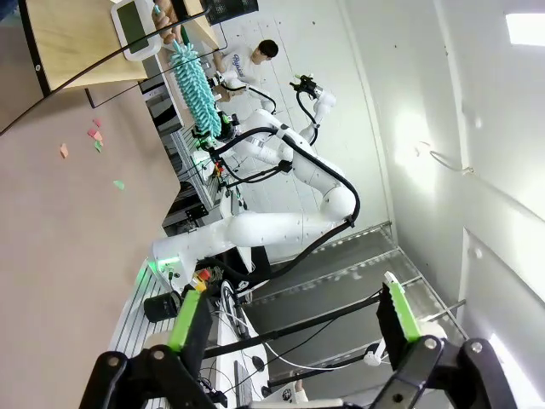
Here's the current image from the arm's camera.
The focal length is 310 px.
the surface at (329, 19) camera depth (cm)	311
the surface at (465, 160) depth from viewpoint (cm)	208
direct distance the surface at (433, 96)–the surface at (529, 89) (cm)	105
